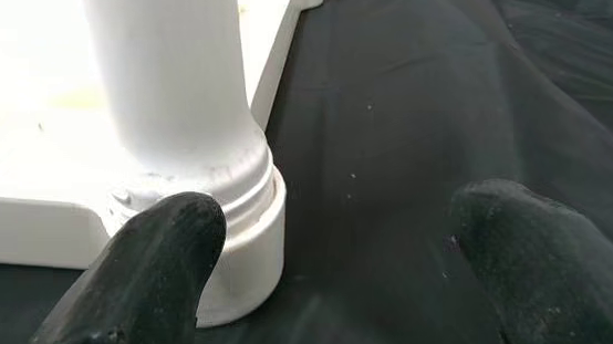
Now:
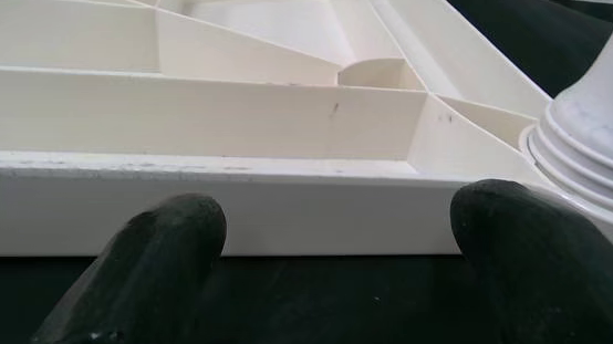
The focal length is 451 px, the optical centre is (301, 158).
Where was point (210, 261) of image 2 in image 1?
on the gripper
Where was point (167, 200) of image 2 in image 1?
on the gripper
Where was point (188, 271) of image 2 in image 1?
on the gripper
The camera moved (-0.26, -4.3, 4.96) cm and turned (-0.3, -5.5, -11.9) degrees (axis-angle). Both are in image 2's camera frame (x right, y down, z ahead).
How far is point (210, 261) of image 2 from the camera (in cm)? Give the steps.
In image 1: it moves with the camera, so can't triangulate
Estimated depth ≈ 9.5 cm
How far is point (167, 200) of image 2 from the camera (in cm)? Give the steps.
In image 1: it moves with the camera, so can't triangulate
Estimated depth ≈ 9.0 cm
